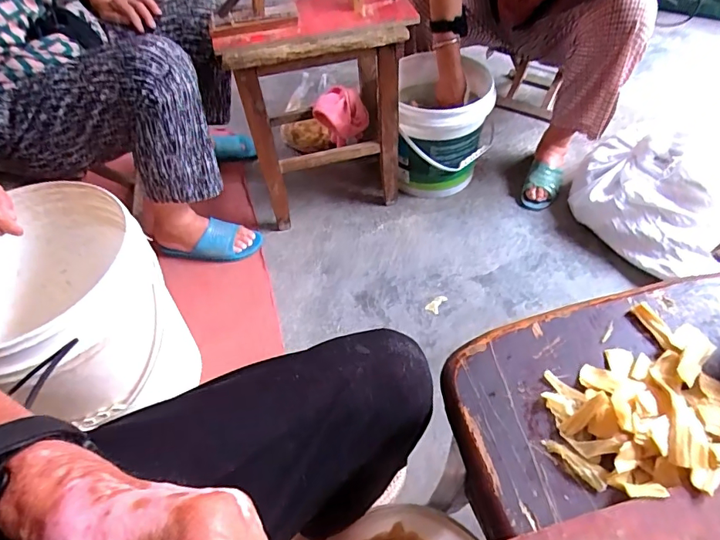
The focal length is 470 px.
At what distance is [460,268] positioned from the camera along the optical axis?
3.412 ft

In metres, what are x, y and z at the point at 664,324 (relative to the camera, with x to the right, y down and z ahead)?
(0.291, 0.051, 0.452)

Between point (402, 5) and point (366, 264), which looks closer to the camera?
point (402, 5)

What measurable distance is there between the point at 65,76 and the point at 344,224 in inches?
24.27

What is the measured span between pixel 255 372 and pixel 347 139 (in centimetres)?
87.0

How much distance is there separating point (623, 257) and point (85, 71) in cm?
108.9

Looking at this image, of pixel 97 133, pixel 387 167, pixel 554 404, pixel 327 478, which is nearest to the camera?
pixel 327 478

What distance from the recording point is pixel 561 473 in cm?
38.3

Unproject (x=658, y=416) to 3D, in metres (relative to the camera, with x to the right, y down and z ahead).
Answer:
(0.239, 0.116, 0.382)

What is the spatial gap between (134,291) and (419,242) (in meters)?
0.631

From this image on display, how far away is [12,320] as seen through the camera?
79.6 centimetres

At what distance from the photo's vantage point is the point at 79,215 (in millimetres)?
747

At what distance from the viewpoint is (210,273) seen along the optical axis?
42.04 inches

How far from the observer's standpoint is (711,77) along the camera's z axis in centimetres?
169.1

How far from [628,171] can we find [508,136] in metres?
0.382

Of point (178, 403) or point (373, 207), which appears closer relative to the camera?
point (178, 403)

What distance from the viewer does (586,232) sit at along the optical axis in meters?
1.089

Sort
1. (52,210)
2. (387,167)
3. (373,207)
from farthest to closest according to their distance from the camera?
(373,207) > (387,167) > (52,210)

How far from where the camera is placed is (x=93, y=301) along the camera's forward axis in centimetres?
58.6

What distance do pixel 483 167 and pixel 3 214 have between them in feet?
3.363

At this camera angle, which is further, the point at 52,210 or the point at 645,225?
the point at 645,225

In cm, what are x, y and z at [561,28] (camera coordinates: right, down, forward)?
(47.0, -56.4, 108.3)

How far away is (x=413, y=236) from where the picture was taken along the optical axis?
1.099 meters
